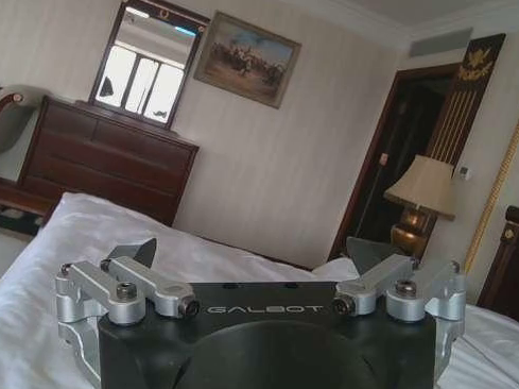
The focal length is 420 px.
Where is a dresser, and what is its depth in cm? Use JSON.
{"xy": [92, 150], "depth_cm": 302.0}
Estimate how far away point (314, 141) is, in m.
3.808
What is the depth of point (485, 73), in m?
2.752
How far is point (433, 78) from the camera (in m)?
3.388
